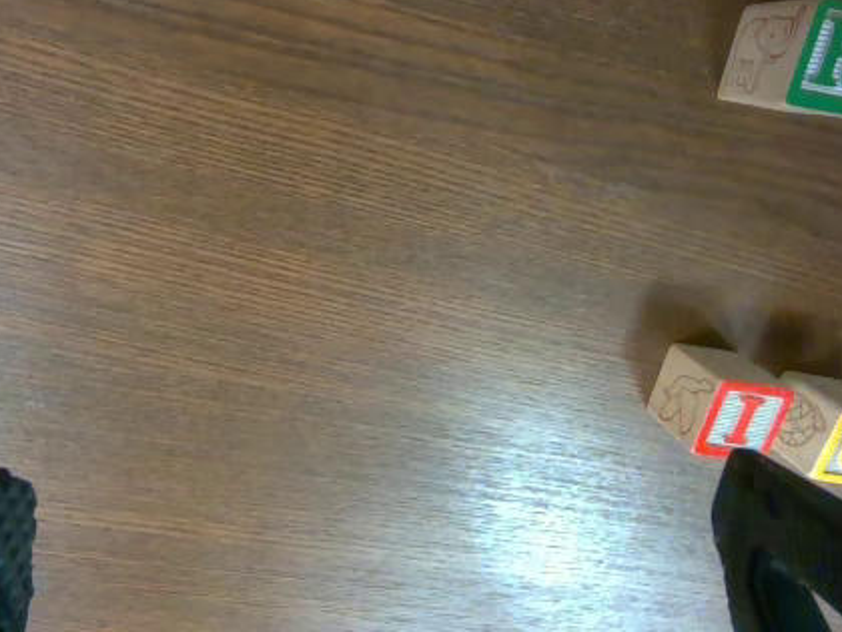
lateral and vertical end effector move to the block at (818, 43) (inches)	right 5.3; up 2.0
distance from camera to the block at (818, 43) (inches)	7.3
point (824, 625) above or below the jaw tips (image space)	below
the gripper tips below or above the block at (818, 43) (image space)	below
